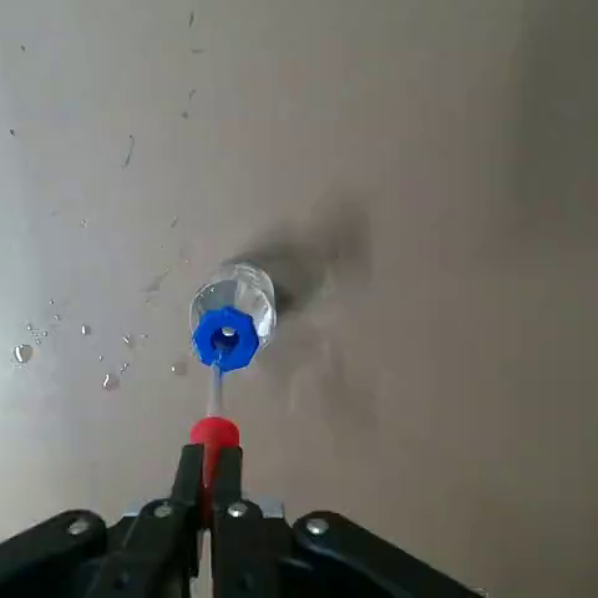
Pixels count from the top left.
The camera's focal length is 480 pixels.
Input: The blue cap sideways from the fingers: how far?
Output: 0.5 cm to the right
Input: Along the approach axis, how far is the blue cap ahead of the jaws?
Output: ~11.3 cm
